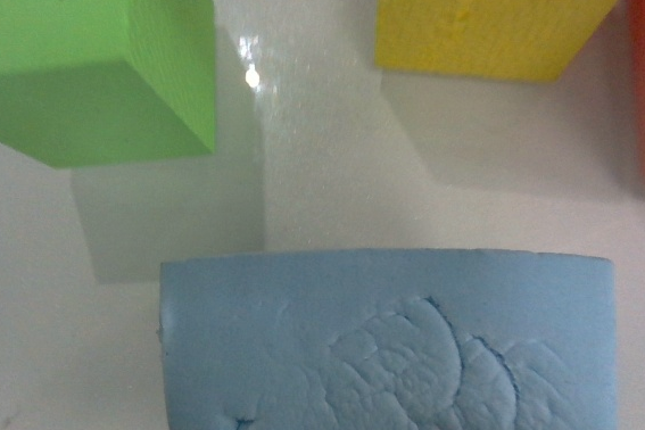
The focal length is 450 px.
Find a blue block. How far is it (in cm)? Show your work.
Position in the image: (387, 375)
Endpoints: (165, 381), (614, 381)
Apparent span = 614 − 165 = 449 px
Real span ≈ 6.0 cm
Depth = focal length × real span ÷ apparent span = 450 × 6.0 ÷ 449 = 6.0 cm
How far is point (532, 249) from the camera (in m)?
0.152
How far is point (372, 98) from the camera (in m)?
0.163
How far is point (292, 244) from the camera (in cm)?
15.9
